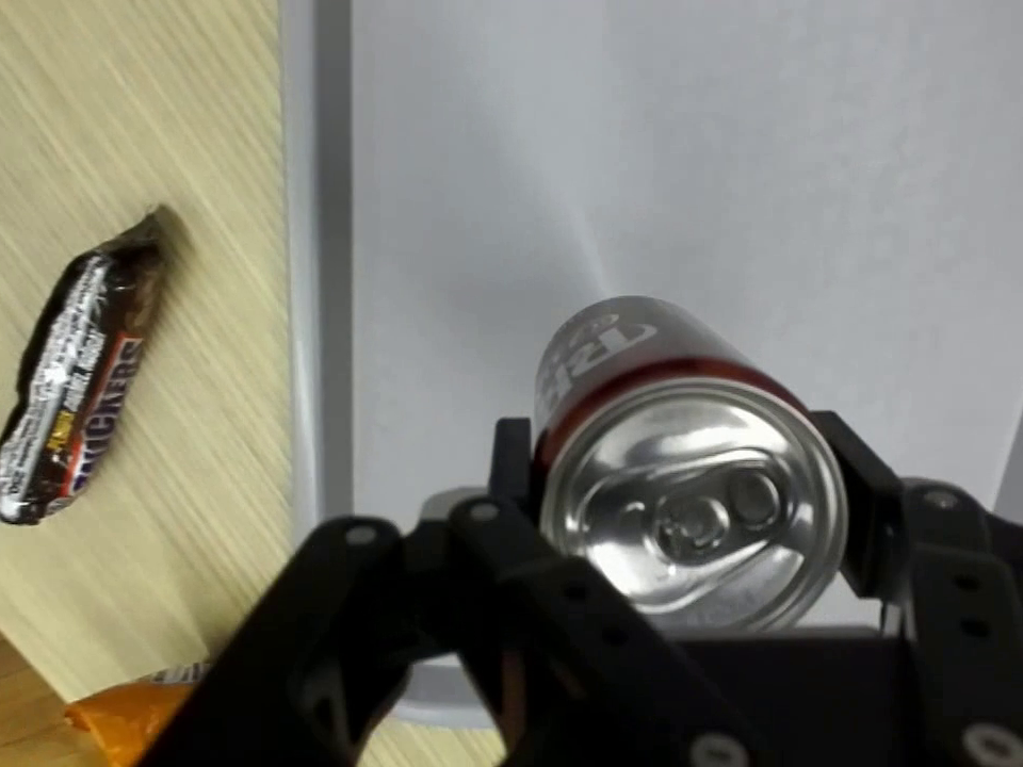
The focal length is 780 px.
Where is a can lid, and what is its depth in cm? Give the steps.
Position in the image: (694, 488)
Endpoints: (593, 415), (823, 589)
Size in pixels = √((823 - 593)² + (589 - 415)²) = 288 px
Actual size ≈ 5.2 cm
Depth = focal length × actual size / size in pixels = 780 × 5.2 / 288 = 14.1 cm
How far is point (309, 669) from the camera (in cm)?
8.9
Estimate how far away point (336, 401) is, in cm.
30.0
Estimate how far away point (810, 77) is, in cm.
26.8
